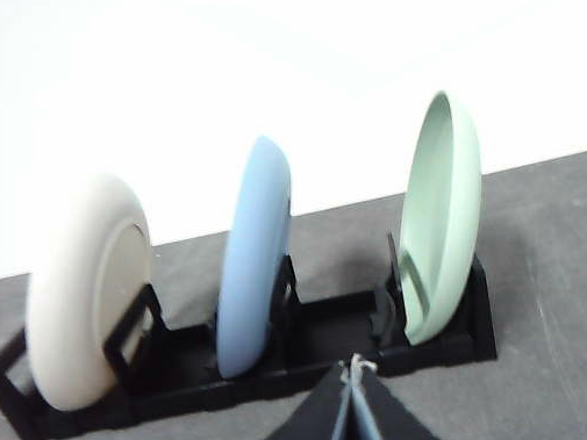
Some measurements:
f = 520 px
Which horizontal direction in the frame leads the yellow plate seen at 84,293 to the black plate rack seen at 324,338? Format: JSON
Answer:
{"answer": "right"}
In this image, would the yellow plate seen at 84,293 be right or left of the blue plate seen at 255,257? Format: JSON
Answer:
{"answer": "left"}
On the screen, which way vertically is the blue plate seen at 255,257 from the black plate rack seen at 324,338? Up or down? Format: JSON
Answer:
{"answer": "up"}
